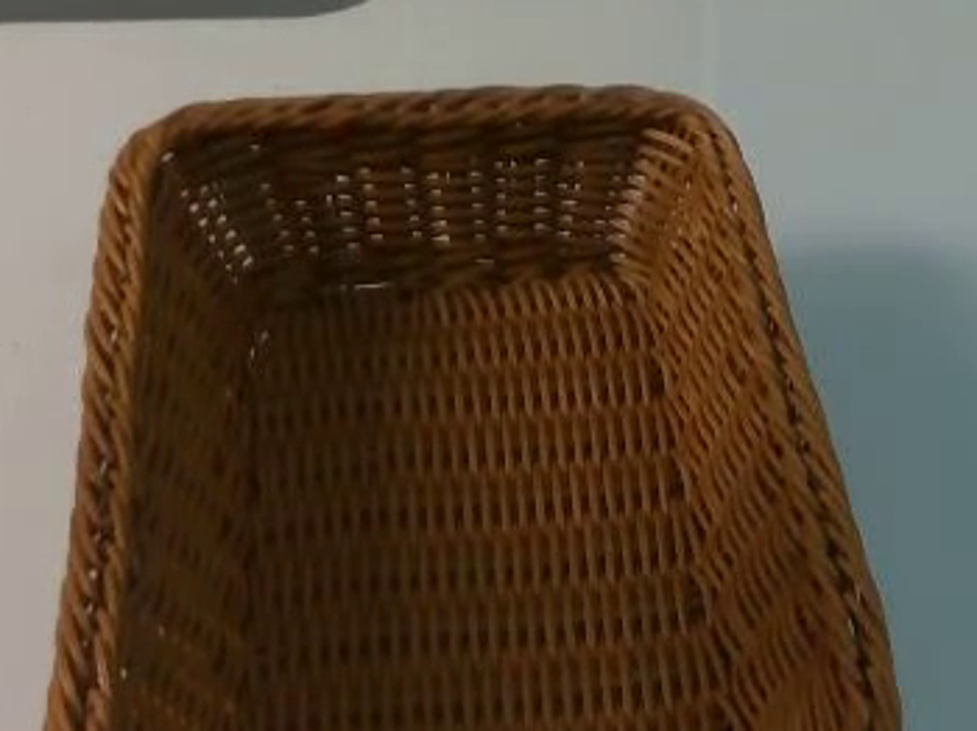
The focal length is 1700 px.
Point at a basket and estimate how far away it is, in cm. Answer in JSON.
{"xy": [473, 601], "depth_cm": 49.7}
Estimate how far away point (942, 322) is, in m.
0.60
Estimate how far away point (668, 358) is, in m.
0.56
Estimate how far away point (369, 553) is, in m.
0.51
